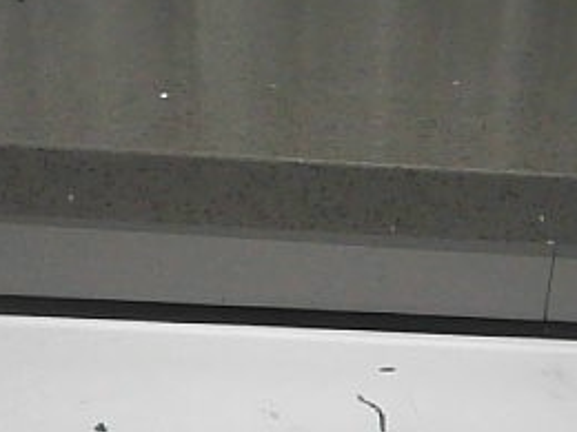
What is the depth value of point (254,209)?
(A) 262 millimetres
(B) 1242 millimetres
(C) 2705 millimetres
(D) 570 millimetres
D
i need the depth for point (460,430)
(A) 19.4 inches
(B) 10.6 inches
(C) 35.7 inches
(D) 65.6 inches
A
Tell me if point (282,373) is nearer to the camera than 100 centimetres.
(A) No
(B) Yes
B
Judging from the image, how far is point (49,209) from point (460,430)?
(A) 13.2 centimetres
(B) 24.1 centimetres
B
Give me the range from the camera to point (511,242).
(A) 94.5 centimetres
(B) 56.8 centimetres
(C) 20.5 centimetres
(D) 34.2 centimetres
B
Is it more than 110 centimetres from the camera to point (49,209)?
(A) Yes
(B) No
B
